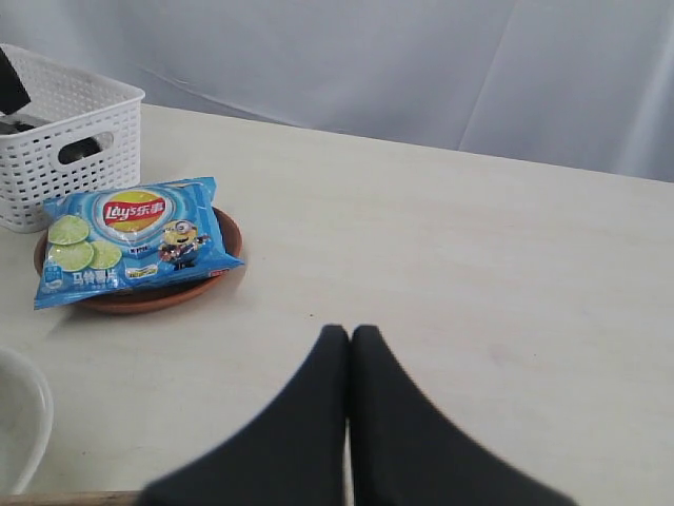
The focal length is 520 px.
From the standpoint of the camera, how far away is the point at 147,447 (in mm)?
293

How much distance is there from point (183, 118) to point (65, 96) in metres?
0.180

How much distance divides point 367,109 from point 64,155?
57.9 centimetres

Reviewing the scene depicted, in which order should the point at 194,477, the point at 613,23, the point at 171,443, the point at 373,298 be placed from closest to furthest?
the point at 194,477
the point at 171,443
the point at 373,298
the point at 613,23

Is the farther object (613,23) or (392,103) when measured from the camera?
(392,103)

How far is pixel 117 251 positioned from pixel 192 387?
0.110 meters

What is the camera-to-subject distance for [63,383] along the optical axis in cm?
32.2

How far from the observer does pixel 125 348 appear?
1.147ft

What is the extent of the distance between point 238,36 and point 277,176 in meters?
0.438

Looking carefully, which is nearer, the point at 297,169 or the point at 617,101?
the point at 297,169

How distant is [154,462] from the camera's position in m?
0.286

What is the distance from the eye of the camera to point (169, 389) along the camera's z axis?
327 millimetres

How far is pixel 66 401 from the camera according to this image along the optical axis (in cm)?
31.2

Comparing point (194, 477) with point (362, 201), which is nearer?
point (194, 477)

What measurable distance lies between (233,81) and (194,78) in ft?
0.241

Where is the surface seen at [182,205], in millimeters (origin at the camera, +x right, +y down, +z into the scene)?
(-118, -23, 398)

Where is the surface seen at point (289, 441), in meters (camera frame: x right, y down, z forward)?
(-0.007, 0.028, 0.072)

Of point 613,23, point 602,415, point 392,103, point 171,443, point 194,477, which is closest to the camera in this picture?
point 194,477

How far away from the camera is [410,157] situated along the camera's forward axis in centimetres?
65.7

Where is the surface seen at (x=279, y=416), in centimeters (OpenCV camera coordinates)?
(-0.9, 2.8, 7.9)

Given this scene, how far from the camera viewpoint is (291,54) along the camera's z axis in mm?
897

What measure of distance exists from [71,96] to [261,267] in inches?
10.30

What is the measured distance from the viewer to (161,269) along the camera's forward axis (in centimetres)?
36.1
